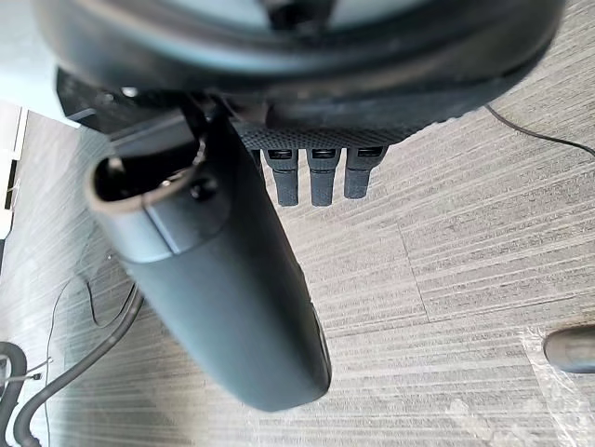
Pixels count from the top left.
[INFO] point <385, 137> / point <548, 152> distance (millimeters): 628
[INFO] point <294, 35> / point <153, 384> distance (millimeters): 1387
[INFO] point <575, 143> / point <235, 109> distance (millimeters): 691
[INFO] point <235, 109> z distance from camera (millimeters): 57
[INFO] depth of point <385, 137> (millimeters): 87
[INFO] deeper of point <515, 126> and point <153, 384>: point <153, 384>
